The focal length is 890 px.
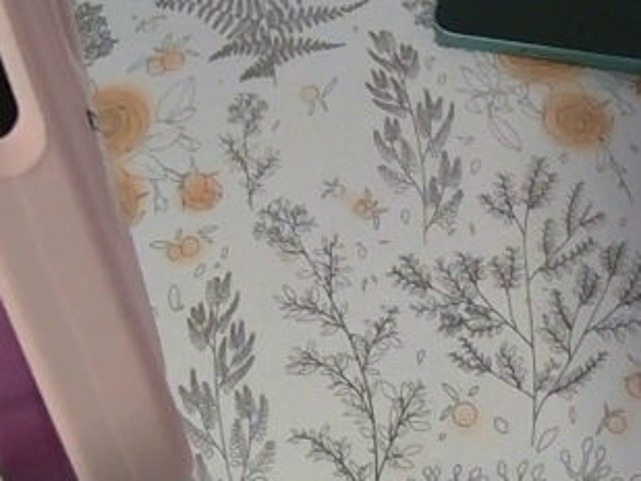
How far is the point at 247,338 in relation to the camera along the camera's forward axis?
348 millimetres

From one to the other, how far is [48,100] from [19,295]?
1.9 cm

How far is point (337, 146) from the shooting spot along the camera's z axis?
383 millimetres

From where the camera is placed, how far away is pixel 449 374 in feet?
1.083

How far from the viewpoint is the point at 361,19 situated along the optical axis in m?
0.413

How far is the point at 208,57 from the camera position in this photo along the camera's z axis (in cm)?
41.5

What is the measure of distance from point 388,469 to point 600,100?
7.19 inches

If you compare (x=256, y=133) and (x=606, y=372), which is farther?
(x=256, y=133)

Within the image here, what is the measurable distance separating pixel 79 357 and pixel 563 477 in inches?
9.92

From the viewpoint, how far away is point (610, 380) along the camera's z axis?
0.321 metres

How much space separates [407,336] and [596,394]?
0.242ft

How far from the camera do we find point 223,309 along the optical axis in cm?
35.5

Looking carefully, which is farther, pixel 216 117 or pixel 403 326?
pixel 216 117

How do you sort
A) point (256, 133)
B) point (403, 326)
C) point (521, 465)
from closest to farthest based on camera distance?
point (521, 465) → point (403, 326) → point (256, 133)

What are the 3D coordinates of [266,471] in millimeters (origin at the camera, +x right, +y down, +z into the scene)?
(-19, 84, 323)

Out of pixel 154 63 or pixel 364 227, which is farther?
pixel 154 63

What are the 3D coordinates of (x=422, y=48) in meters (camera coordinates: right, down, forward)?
(0.047, -0.086, 0.402)

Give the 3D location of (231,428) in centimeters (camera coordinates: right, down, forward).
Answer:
(-3.2, 7.0, 33.2)

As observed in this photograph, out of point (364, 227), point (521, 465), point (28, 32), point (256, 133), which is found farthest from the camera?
point (256, 133)

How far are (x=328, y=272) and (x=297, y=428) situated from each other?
2.52 inches

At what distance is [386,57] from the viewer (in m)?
0.402

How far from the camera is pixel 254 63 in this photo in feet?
1.345
